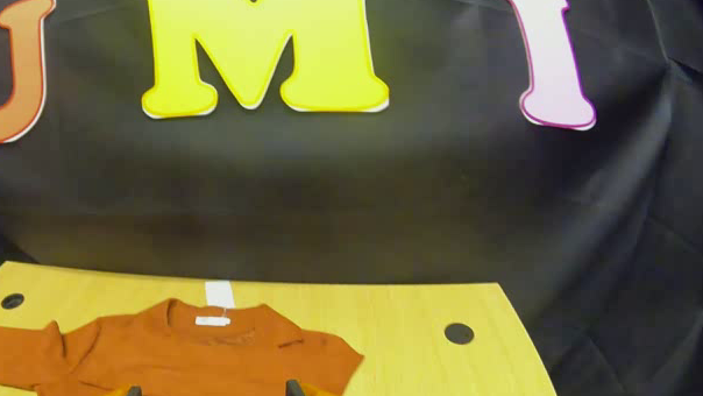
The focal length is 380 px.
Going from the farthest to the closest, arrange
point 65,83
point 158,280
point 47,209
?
point 158,280 > point 47,209 > point 65,83

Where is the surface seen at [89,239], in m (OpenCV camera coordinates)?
(-0.480, 0.082, 0.563)

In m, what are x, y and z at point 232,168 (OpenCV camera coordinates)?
(-0.182, -0.054, 0.557)

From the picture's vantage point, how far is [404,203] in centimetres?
63.4

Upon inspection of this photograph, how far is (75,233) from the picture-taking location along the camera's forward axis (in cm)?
55.0

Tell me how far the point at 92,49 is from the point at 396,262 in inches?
26.12

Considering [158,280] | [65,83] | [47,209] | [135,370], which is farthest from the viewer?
[158,280]

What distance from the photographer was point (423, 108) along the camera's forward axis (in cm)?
57.6

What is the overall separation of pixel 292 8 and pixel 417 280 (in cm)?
57.3

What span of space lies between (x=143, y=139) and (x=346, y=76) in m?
0.331

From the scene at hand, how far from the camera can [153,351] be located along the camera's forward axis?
440 millimetres

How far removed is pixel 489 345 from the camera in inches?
22.64

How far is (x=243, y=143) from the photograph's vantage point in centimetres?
54.6

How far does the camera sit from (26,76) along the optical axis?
0.413 metres

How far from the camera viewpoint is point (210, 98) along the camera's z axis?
511 millimetres

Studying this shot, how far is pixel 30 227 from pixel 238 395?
1.802ft

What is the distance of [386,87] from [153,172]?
0.399 m

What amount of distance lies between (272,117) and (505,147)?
403 millimetres

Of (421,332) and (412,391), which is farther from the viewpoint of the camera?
(421,332)

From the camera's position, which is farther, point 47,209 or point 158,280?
point 158,280

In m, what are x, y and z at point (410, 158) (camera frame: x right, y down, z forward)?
(0.098, -0.071, 0.601)

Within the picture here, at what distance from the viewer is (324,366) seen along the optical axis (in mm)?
475

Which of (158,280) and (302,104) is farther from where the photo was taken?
(158,280)
